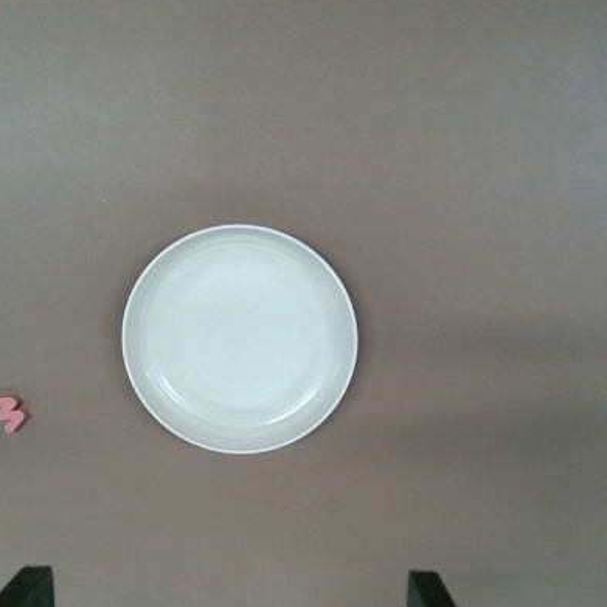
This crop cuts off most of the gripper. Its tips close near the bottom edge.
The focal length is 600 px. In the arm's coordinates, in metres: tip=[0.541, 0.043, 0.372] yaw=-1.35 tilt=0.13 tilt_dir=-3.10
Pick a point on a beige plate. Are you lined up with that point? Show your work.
Beige plate: at (238, 340)
Spot straight below the gripper: (268, 332)
Offset right in the image ≈ -0.026 m
Offset up in the image ≈ -0.007 m
Image right, in the arm's axes = (cos(yaw), sin(yaw)) = (cos(-1.35), sin(-1.35)) = (0.219, -0.976)
Image up, in the arm's axes = (-sin(yaw), cos(yaw)) = (0.976, 0.219)
Move = offset right × image right + offset up × image up = -0.026 × (0.219, -0.976) + (-0.007) × (0.976, 0.219) = (-0.013, 0.024) m
Goal = tip + move = (0.541, 0.043) + (-0.013, 0.024) = (0.528, 0.067) m
Distance to move = √((-0.013)² + 0.024²) = 0.027 m
Lined up (within 0.02 m)? 0.027 ≥ 0.02, so no
